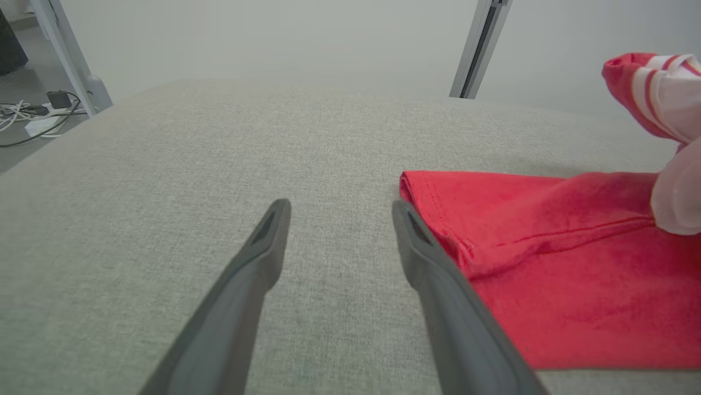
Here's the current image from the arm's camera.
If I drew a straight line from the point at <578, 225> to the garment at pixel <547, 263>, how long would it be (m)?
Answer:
0.038 metres.
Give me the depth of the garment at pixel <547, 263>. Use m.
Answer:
0.161 metres.
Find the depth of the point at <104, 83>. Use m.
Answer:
0.753 metres.
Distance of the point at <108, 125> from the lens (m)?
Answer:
0.288 metres.
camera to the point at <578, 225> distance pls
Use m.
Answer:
0.172 metres.
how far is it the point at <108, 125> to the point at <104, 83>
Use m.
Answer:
0.689 metres.
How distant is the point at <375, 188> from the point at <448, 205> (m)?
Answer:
0.057 metres.
